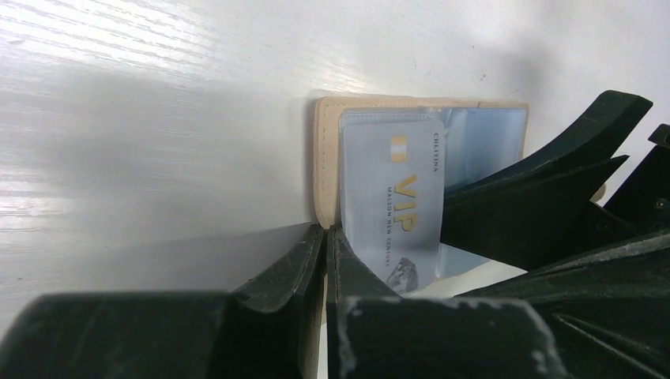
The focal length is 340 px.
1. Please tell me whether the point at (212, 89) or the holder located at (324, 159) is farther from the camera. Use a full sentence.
Of the point at (212, 89) and the holder located at (324, 159), the more distant from the viewpoint is the holder located at (324, 159).
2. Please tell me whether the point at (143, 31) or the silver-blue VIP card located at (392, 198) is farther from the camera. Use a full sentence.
Of the point at (143, 31) and the silver-blue VIP card located at (392, 198), the more distant from the viewpoint is the silver-blue VIP card located at (392, 198).
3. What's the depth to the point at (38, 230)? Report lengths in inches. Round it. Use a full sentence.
The camera sees the point at (38, 230) at a depth of 4 inches.
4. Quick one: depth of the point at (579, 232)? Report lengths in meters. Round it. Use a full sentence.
The point at (579, 232) appears at a camera distance of 0.17 meters.
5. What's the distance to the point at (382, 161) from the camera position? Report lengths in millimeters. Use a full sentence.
From where the picture was taken, the point at (382, 161) is about 150 millimeters away.
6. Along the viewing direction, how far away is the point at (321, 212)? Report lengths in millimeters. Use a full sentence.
Along the camera's viewing axis, the point at (321, 212) is 146 millimeters out.
